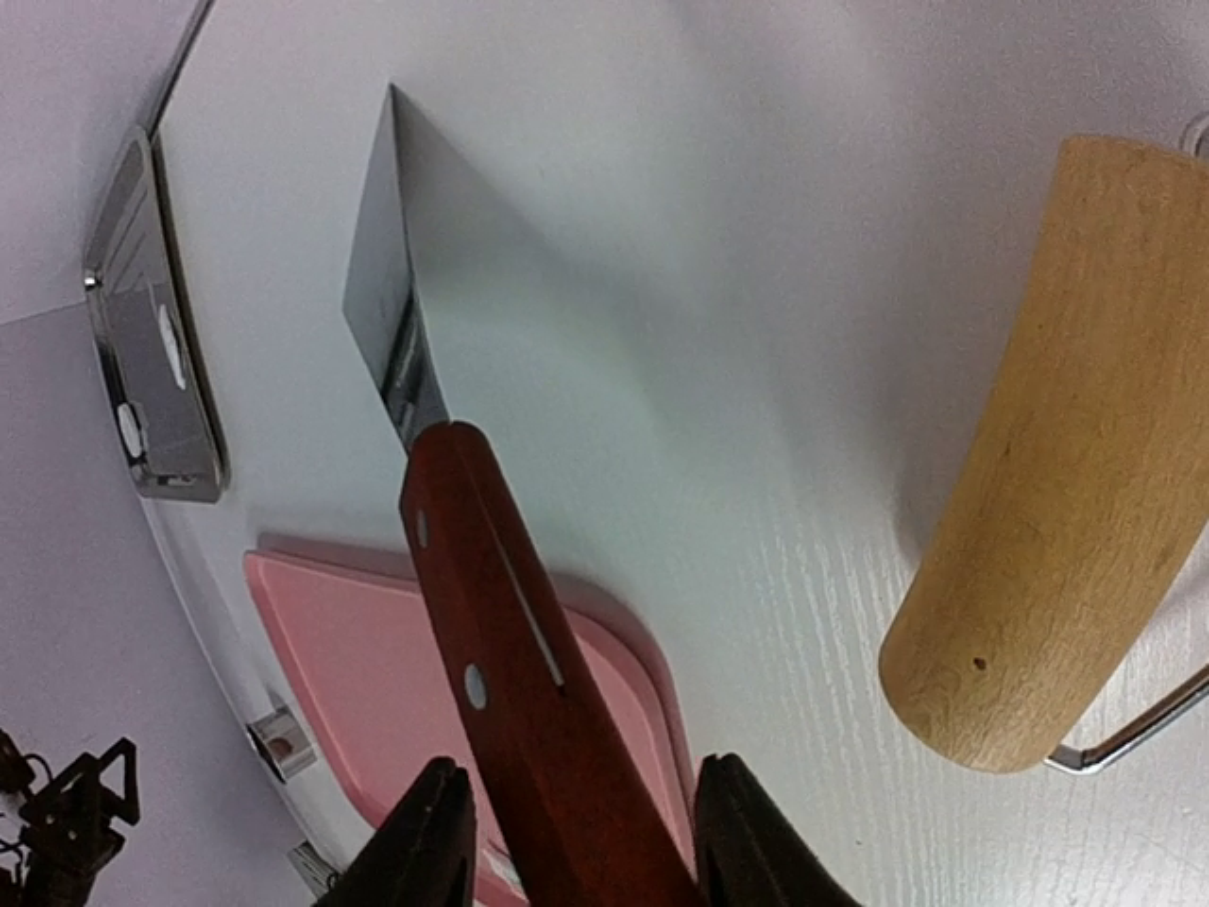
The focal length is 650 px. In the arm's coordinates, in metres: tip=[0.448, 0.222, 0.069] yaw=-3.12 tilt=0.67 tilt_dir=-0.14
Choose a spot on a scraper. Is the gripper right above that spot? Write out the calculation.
Scraper: at (590, 841)
Where the gripper would land: (605, 780)
Offset right in the image ≈ 0.010 m (as if seen from straight overhead; perspective puts the point's pixel left of the landing spot)
Offset up in the image ≈ 0.009 m (as if seen from straight overhead; perspective puts the point's pixel below the landing spot)
Image right, in the arm's axes = (cos(yaw), sin(yaw)) = (cos(-3.12), sin(-3.12)) = (-1.000, -0.022)
Image up, in the arm's axes = (-sin(yaw), cos(yaw)) = (0.022, -1.000)
Move = offset right × image right + offset up × image up = 0.010 × (-1.000, -0.022) + 0.009 × (0.022, -1.000) = (-0.010, -0.009) m
Target = tip + move = (0.448, 0.222) + (-0.010, -0.009) = (0.438, 0.213) m
Length of the move = √((-0.010)² + (-0.009)²) = 0.013 m
Lined up (within 0.02 m)? 0.013 < 0.02, so yes
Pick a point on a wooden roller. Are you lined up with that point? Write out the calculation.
Wooden roller: at (1068, 530)
Where the gripper would land: (605, 780)
Offset right in the image ≈ 0.053 m
Offset up in the image ≈ 0.047 m
Image right, in the arm's axes = (cos(yaw), sin(yaw)) = (cos(-3.12), sin(-3.12)) = (-1.000, -0.022)
Image up, in the arm's axes = (-sin(yaw), cos(yaw)) = (0.022, -1.000)
Move = offset right × image right + offset up × image up = 0.053 × (-1.000, -0.022) + 0.047 × (0.022, -1.000) = (-0.052, -0.048) m
Target = tip + move = (0.448, 0.222) + (-0.052, -0.048) = (0.396, 0.174) m
Length of the move = √((-0.052)² + (-0.048)²) = 0.071 m
Lined up (within 0.02 m)? 0.071 ≥ 0.02, so no
